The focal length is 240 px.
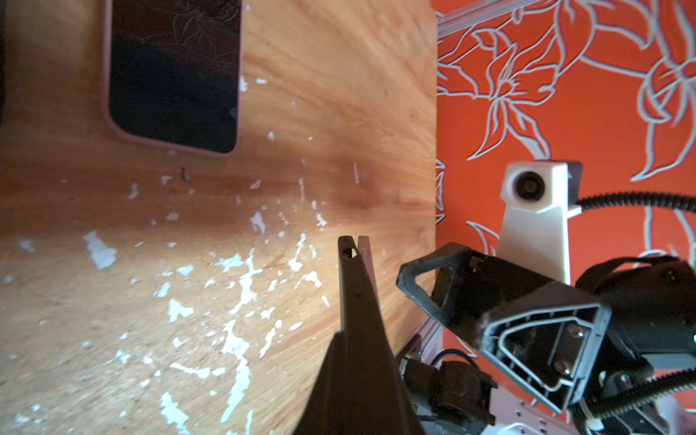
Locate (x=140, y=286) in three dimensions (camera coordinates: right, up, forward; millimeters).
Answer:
(-128, -43, 146)

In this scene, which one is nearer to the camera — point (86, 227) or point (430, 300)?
point (86, 227)

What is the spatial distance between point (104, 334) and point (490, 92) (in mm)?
795

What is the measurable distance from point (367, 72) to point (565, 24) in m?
0.549

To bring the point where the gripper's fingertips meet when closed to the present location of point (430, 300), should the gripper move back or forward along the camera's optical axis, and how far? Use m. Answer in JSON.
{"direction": "forward", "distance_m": 0.098}

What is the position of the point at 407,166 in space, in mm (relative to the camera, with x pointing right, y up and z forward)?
(106, 78, 482)

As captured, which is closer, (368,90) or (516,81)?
(368,90)

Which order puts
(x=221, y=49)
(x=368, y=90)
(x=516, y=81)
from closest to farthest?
1. (x=221, y=49)
2. (x=368, y=90)
3. (x=516, y=81)

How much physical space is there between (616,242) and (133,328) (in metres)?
0.781

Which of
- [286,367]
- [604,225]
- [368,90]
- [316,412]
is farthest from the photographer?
[604,225]

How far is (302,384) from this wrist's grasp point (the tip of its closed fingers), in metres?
0.209

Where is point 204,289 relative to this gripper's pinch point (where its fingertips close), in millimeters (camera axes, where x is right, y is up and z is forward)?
(-107, -3, 81)

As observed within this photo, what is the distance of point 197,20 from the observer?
0.160m

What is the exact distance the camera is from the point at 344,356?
78mm

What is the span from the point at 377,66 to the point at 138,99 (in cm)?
32.5

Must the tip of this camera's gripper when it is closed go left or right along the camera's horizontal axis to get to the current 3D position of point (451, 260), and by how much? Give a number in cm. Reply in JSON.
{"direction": "right", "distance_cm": 8.0}

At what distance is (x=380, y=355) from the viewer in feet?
0.222

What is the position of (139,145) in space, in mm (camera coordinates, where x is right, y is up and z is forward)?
(-128, 35, 145)

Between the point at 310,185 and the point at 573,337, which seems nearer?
the point at 573,337

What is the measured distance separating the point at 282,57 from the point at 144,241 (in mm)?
183

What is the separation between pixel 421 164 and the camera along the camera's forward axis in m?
0.545

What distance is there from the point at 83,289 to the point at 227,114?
12.5 cm

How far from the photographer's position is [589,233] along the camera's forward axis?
0.540 metres

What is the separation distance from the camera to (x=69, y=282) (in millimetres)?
123

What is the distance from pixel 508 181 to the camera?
18.5cm

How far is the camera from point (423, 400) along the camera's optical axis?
40.2 centimetres

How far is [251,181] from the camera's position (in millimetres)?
205
